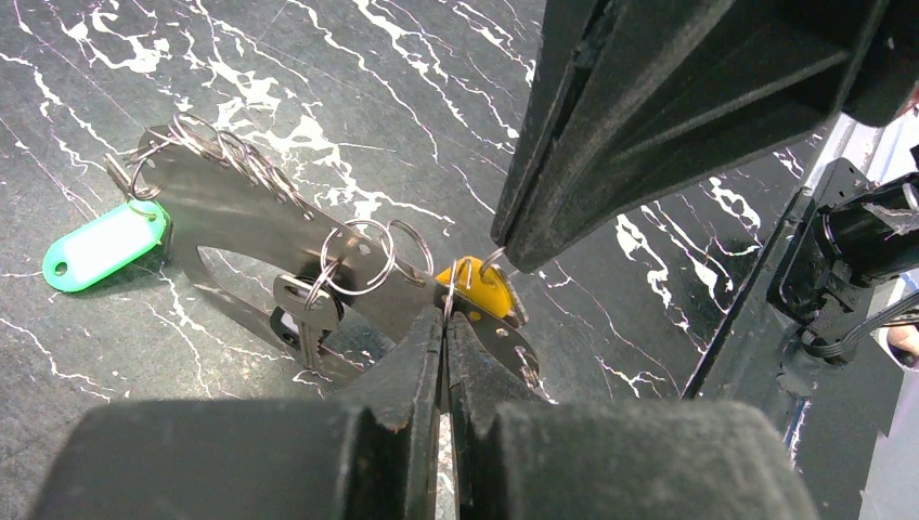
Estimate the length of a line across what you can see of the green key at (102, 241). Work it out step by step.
True size ≈ 2.2 cm
Edges: (91, 221), (118, 269)
Size in the image = √((118 − 91)² + (269 − 221)²) = 55 px
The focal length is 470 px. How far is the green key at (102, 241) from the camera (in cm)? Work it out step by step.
Distance from the camera = focal length × true size / size in the image = 470 × 2.2 / 55 = 18.8 cm
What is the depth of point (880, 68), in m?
0.091
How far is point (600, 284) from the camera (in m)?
0.269
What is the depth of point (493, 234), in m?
0.124
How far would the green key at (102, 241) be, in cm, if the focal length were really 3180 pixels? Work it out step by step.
Distance from the camera = focal length × true size / size in the image = 3180 × 2.2 / 55 = 127.2 cm
